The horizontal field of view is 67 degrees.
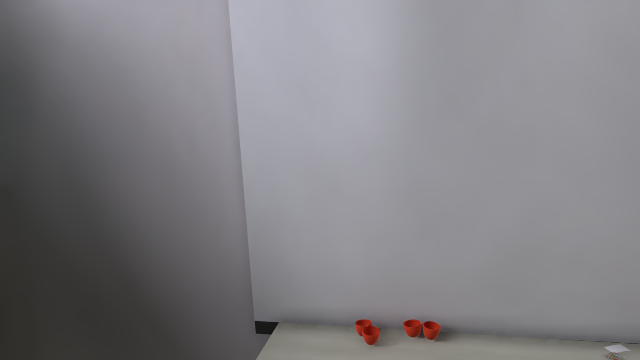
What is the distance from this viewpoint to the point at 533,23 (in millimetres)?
754

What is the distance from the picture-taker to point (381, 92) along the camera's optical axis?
0.816 m

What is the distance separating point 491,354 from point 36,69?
1.026 metres

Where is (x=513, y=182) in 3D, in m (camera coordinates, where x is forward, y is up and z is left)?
(0.806, -0.004, -0.320)

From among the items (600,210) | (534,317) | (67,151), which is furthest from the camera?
(67,151)

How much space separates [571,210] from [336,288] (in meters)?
0.426

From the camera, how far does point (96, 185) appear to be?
40.28 inches

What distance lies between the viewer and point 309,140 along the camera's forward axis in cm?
86.5

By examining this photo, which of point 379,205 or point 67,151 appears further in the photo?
point 67,151

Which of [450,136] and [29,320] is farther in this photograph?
[29,320]

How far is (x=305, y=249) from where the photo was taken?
908 millimetres

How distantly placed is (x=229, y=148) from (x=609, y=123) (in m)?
0.652

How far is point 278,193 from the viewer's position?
2.948 feet

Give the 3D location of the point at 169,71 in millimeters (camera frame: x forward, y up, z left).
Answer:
(937, 209, 290)

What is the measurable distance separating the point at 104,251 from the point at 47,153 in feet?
0.787

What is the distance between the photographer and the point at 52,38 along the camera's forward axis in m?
0.978

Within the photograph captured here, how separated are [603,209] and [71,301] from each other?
1088mm

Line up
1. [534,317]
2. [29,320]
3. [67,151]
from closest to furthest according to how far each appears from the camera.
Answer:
[534,317] → [67,151] → [29,320]

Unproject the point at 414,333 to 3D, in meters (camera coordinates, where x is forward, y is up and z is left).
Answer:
(0.861, -0.271, -0.167)

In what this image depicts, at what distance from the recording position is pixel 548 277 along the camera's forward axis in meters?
0.825

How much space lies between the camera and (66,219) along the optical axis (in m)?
1.057

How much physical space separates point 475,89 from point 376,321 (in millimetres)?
452
